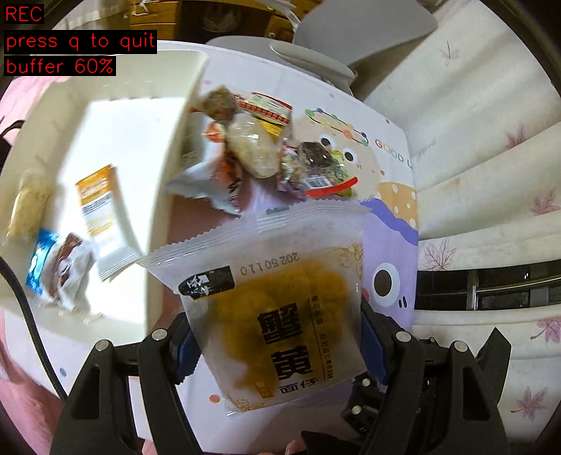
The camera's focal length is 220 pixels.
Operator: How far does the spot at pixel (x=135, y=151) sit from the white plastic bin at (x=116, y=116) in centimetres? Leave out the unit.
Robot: 8.6
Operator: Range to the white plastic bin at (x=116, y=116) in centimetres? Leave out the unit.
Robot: 20.5
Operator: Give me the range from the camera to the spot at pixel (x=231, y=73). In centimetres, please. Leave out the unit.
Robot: 28.4
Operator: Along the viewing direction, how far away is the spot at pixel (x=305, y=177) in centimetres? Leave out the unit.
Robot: 24.5
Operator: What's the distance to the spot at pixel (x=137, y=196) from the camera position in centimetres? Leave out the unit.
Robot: 20.4
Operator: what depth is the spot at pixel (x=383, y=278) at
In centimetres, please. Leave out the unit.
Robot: 29.5
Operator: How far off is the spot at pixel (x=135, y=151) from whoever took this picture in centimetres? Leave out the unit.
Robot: 21.0
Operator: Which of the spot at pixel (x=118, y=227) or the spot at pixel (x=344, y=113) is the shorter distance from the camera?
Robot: spot at pixel (x=118, y=227)
